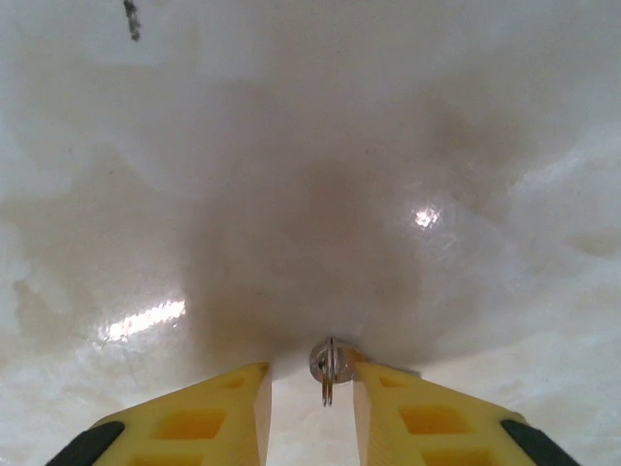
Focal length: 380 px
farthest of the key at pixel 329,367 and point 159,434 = key at pixel 329,367
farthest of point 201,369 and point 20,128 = point 201,369
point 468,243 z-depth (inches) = 3.3
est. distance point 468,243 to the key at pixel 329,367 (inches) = 1.7
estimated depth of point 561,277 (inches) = 3.5
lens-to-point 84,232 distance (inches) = 3.1
